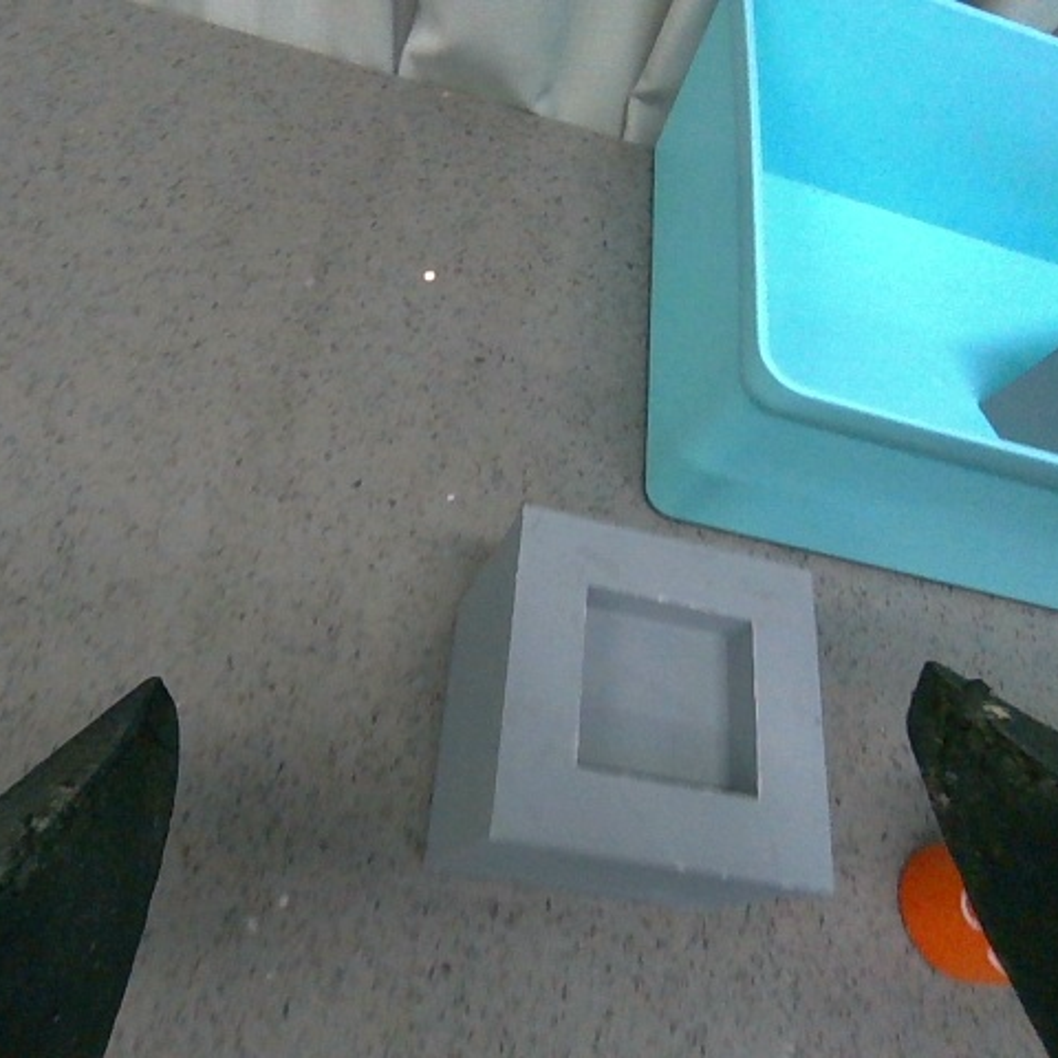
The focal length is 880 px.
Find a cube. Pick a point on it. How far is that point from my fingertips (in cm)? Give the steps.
Where the fingertips would meet: pixel (540, 702), depth: about 10.2 cm
Cube: pixel (631, 754), depth: about 23.5 cm
Forward = object depth - fingertip depth = 23.5 - 10.2 = 13.3 cm
Right of the fingertips: about 3.8 cm
Down from the fingertips: about 3.8 cm
Total distance = sqrt(forward^2 + right^2 + down^2) = sqrt(13.3^2 + 3.8^2 + 3.8^2) = 14.3 cm
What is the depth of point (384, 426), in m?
0.341
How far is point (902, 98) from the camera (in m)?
0.418
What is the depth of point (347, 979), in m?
0.256
